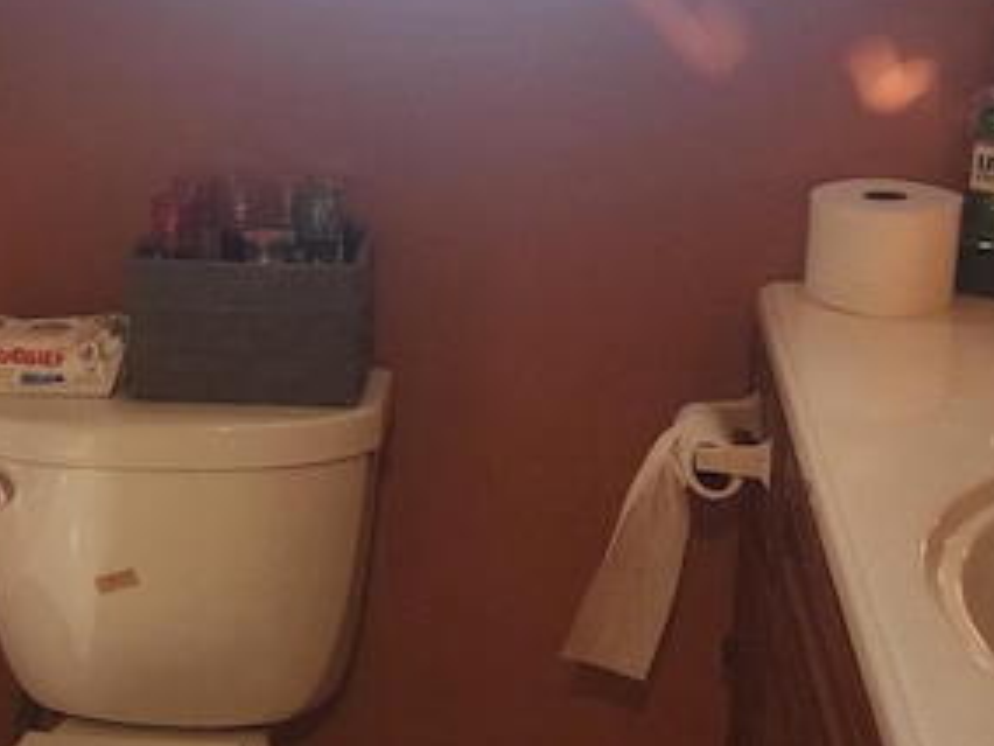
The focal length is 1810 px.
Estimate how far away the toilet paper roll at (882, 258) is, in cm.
160.7
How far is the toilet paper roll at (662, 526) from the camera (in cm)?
177.8
